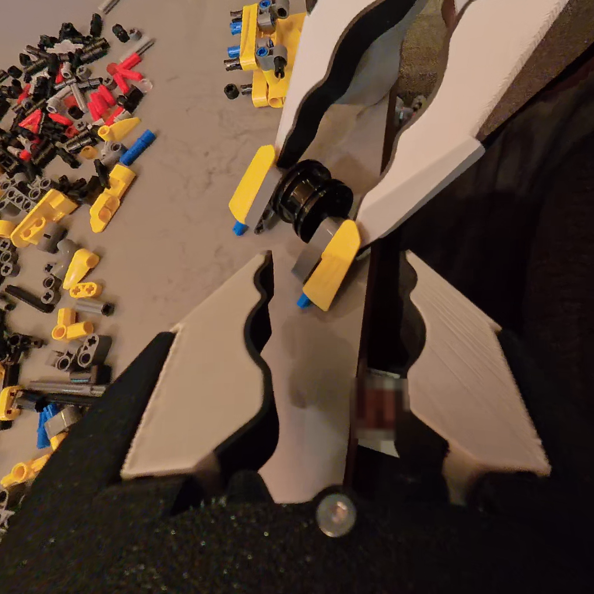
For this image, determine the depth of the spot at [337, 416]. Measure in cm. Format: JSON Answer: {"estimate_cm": 14.5}
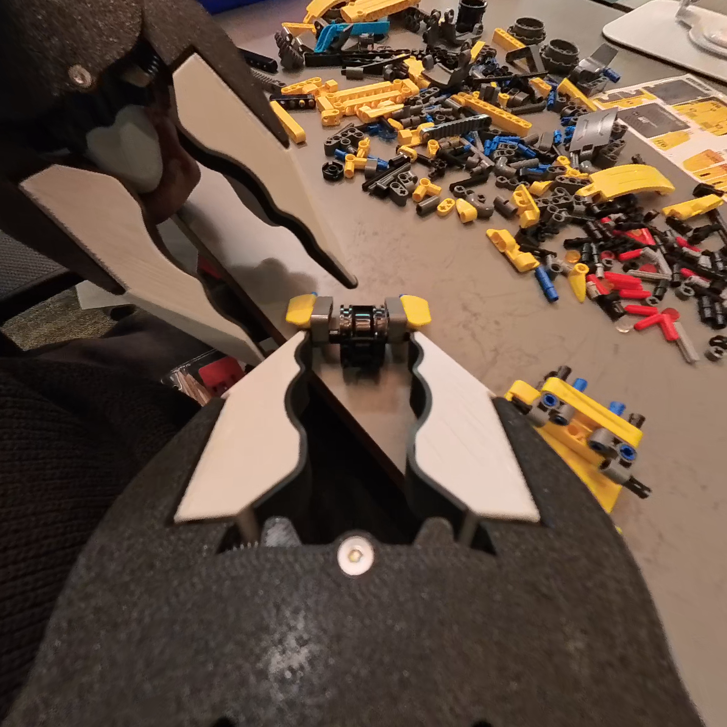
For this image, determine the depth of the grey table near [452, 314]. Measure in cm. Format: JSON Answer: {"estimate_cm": 17.3}
